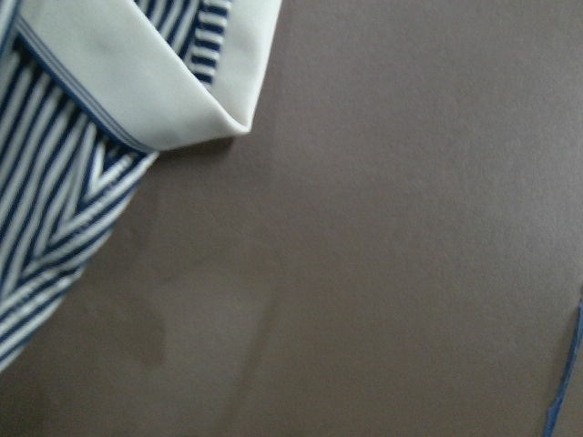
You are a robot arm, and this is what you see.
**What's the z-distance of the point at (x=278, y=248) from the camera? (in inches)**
7.8 in.

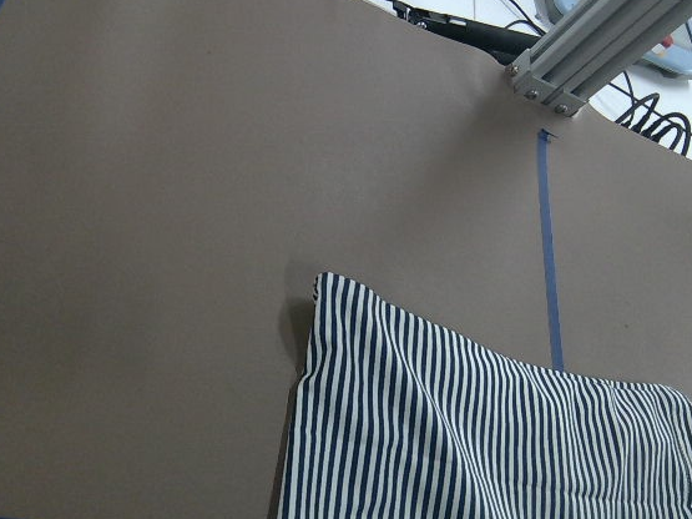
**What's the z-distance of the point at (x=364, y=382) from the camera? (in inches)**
12.5 in.

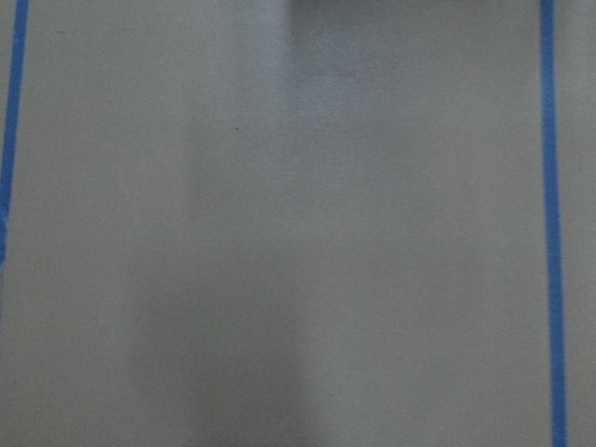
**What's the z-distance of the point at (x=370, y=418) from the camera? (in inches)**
11.9 in.

